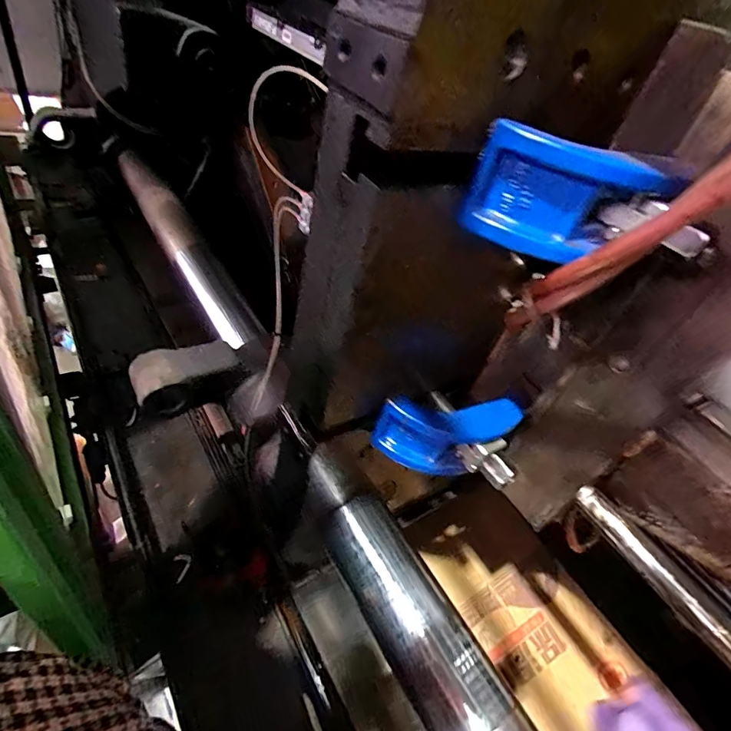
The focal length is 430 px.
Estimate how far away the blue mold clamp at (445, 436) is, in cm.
49.8
